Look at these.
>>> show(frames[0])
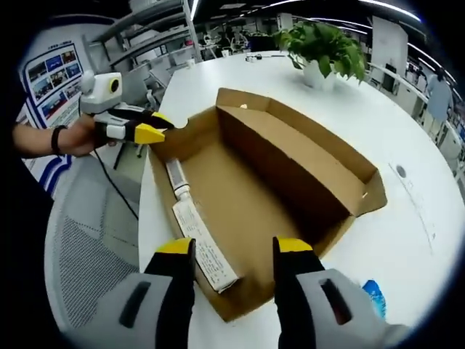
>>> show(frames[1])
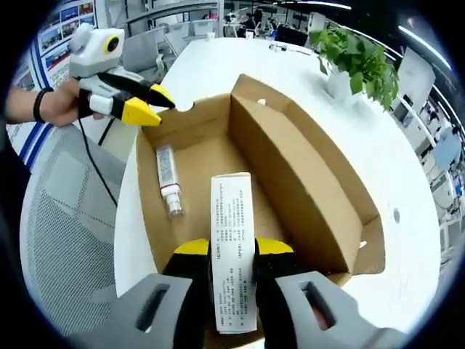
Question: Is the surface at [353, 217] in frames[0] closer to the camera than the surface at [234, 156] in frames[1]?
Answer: yes

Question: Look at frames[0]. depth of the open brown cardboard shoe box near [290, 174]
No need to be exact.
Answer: ~187 mm

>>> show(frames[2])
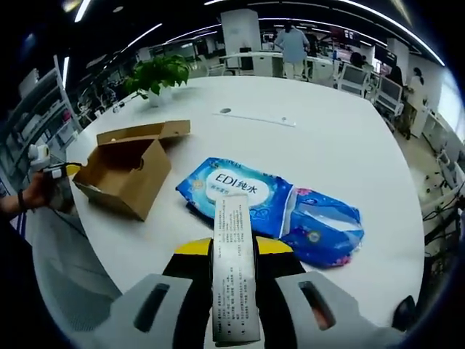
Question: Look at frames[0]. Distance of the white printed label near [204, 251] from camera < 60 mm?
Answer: no

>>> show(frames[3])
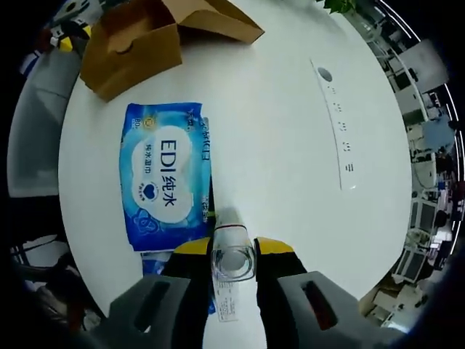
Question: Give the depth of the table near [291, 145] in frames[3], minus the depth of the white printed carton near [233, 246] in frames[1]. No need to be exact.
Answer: 136 mm

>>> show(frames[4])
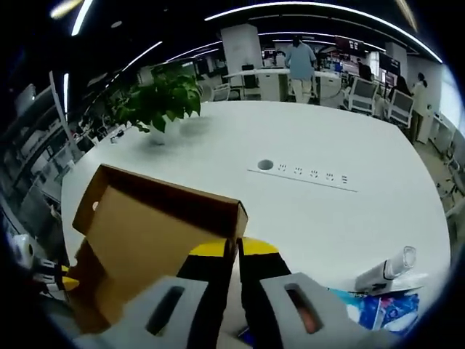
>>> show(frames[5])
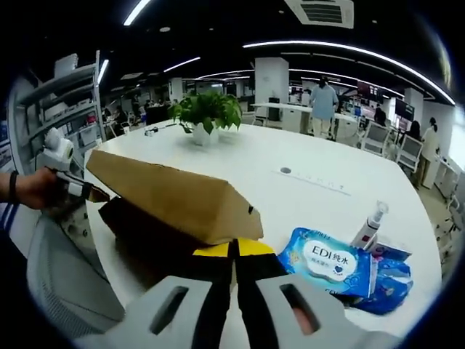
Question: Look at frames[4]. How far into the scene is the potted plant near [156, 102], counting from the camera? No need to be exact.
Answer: ~457 mm

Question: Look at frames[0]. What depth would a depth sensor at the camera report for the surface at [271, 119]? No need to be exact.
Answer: ~314 mm

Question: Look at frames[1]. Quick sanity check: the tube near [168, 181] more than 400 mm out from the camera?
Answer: no

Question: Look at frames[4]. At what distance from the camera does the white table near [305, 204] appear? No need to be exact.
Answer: ~298 mm

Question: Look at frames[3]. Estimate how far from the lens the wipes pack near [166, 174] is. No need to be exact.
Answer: ~159 mm

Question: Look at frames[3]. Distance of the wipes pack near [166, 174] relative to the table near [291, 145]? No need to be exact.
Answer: ~181 mm

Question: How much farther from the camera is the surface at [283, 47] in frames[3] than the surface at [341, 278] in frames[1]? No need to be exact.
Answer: 147 mm

